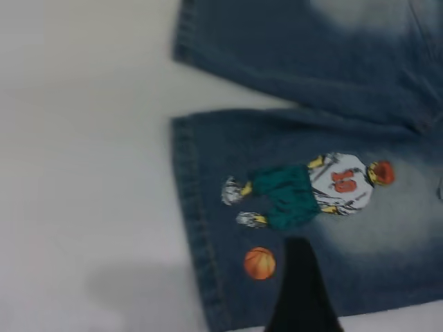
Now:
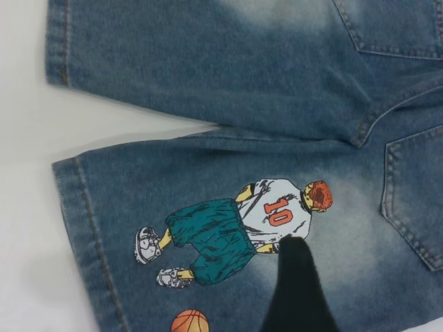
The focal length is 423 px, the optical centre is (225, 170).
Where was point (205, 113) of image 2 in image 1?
[291, 94]
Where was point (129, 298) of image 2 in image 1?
[214, 229]
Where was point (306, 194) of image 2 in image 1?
[371, 169]
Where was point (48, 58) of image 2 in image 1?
[177, 42]
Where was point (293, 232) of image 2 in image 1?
[355, 200]
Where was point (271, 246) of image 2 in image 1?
[334, 208]
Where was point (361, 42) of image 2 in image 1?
[436, 49]
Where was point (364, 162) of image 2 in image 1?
[427, 150]
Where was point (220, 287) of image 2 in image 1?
[287, 233]
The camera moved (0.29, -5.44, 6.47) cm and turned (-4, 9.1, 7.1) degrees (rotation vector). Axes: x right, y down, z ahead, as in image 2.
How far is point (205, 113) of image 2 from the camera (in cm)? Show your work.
Same point in image 1: (291, 94)
Lens distortion: small
Without the rotation = (291, 94) rotated by (4, -9.1, -7.1) degrees = (212, 61)
Parallax in y = 61 - 113 = -52 px
Pixels from centre = 61 - 170 = -109 px
Depth = (focal length * move down - pixels from centre * move ahead) / parallax = (423 * (-5.44) - (-109) * 6.47) / (-52) = (-2301.12 - (-705.23)) / (-52) = -1595.89 / (-52) = 30.7 cm
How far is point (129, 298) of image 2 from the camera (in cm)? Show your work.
Same point in image 1: (214, 229)
Lens distortion: small
Without the rotation = (214, 229) rotated by (4, -9.1, -7.1) degrees = (152, 205)
Parallax in y = 205 - 298 = -93 px
Pixels from centre = 205 - 170 = 35 px
Depth = (focal length * move down - pixels from centre * move ahead) / parallax = (423 * (-5.44) - 35 * 6.47) / (-93) = (-2301.12 - 226.45) / (-93) = -2527.57 / (-93) = 27.2 cm
